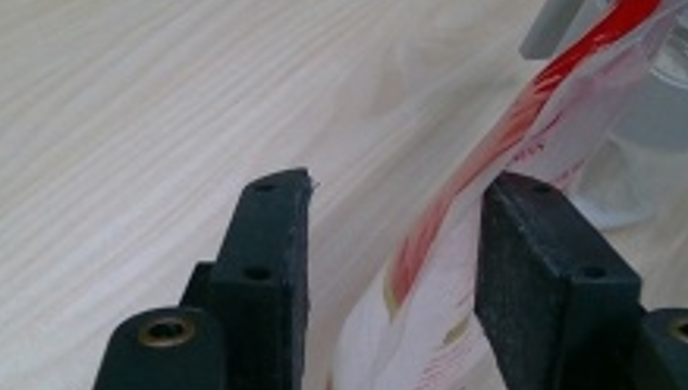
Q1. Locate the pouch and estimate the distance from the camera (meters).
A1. [504, 168], 0.122 meters

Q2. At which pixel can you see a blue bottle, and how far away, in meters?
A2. no blue bottle in this image

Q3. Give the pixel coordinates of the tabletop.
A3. [1, 136]

